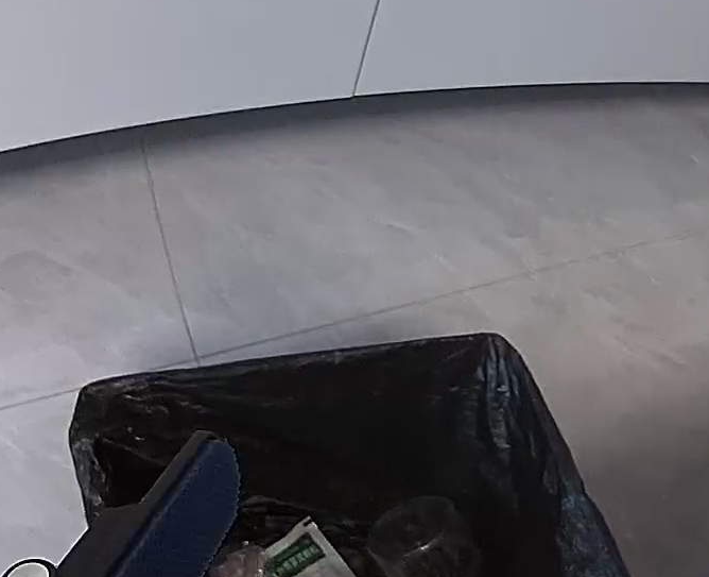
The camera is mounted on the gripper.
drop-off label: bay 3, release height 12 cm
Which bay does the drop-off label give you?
Bay 3
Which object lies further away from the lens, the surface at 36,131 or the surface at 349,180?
the surface at 349,180
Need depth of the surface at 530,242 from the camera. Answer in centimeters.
85.0 centimetres
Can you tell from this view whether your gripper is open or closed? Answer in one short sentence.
No, only one finger is clearly visible, so I can't tell.
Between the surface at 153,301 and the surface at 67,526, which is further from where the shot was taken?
the surface at 153,301
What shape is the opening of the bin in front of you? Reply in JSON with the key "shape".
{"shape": "rectangular"}
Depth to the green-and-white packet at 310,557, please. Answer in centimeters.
53.9 centimetres
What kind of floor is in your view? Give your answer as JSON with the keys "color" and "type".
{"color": "grey", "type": "tile"}
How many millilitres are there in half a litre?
500 millilitres
